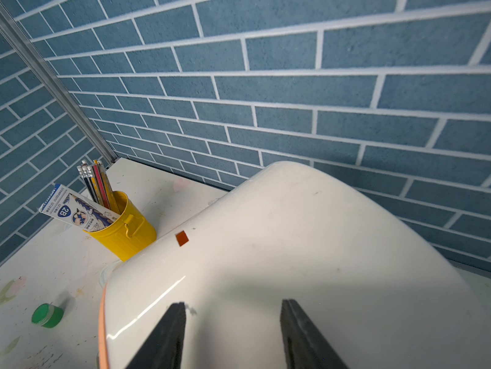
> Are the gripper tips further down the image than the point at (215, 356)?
no
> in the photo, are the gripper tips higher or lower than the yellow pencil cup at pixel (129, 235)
lower
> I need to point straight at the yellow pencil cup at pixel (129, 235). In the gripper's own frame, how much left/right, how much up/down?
189 millimetres left / 156 millimetres down
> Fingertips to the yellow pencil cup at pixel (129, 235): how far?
352 millimetres
